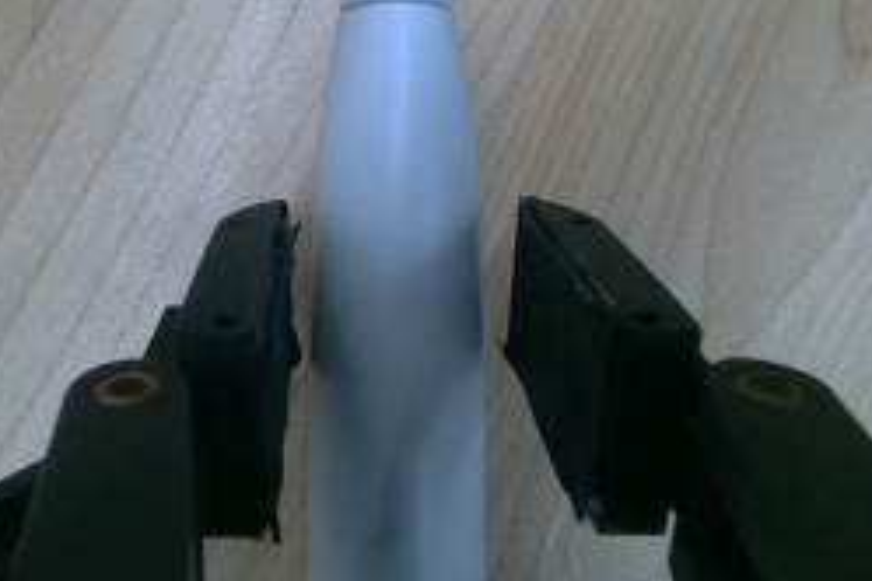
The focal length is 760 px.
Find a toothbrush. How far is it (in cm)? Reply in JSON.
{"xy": [400, 372], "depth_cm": 9.0}
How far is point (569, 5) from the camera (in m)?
0.12
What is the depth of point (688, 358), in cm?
7.0
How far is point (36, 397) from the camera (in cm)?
12.2
